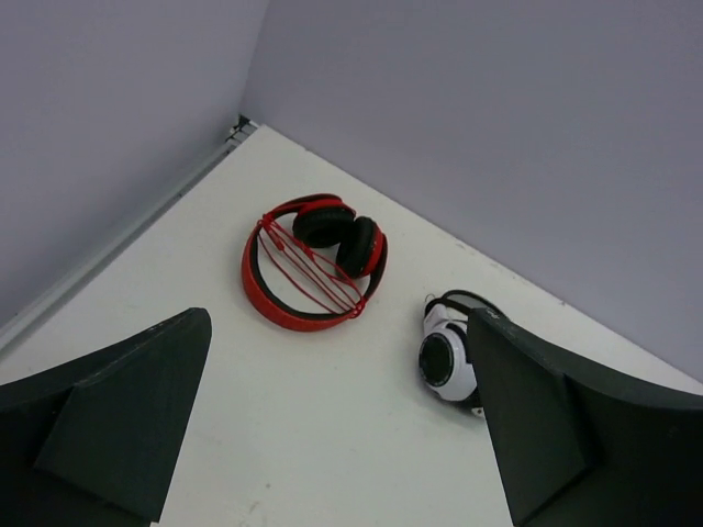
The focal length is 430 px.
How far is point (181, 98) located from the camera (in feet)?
1.71

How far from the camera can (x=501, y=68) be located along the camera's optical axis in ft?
1.95

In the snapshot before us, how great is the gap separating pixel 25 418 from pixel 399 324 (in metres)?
0.55

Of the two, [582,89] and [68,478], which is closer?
[68,478]

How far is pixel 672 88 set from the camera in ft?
1.82

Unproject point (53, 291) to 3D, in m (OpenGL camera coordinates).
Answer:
(-0.313, -0.023, -0.441)

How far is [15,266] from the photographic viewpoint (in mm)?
392

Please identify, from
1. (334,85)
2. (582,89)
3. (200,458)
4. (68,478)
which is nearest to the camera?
(68,478)

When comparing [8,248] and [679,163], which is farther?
[679,163]

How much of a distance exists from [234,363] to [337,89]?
453 millimetres

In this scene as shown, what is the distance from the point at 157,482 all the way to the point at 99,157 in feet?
1.36

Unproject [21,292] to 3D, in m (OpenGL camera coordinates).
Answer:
(-0.326, -0.023, -0.415)

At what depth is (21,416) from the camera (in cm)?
6.6

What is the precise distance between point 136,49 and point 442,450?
535 millimetres

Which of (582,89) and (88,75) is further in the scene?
(582,89)

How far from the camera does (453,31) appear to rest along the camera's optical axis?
58.0cm

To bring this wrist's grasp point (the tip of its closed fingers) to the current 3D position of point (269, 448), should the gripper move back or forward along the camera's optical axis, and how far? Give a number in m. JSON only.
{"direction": "forward", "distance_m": 0.281}

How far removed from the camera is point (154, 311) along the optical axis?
46.7 centimetres

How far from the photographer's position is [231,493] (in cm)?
39.2

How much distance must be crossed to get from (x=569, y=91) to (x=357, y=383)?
49.0cm

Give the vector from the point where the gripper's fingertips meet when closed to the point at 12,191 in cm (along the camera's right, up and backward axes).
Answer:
(-27.2, 7.9, -19.6)

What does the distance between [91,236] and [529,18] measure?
0.60m

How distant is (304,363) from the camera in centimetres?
50.4

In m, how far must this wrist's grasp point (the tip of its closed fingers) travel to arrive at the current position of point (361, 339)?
0.42

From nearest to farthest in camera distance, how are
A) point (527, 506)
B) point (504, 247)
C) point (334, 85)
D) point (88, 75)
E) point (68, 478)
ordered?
point (68, 478) → point (527, 506) → point (88, 75) → point (334, 85) → point (504, 247)

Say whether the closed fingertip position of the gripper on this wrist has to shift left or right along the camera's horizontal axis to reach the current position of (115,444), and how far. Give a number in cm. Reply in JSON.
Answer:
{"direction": "left", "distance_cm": 4.5}

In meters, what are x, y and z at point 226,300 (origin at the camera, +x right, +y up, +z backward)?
(-0.153, -0.037, -0.513)
